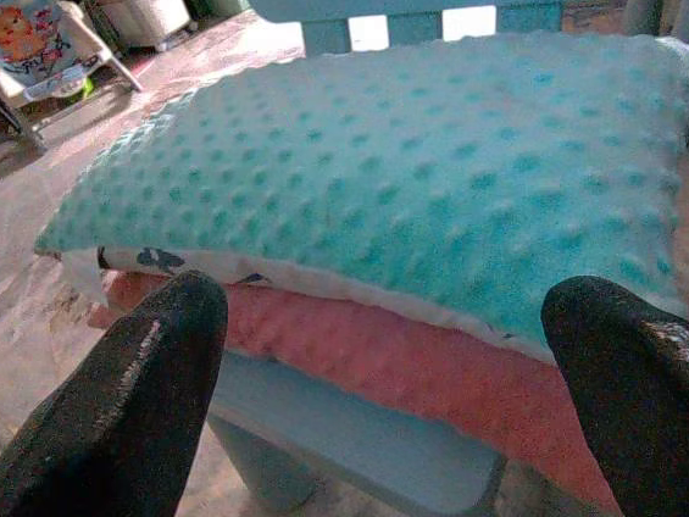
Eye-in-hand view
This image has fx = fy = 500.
Comparing how far point (426,299) and point (603,310) are from the camera, the nearer is point (603,310).
The depth of point (366,144) is 244mm.
Looking at point (387,143) and point (182,456), what sits nearer the lens is point (182,456).
Subtracting the depth of point (668,501) from that of point (538,90) gives 174mm.
From point (538,90) to point (182,456) it is 233mm.
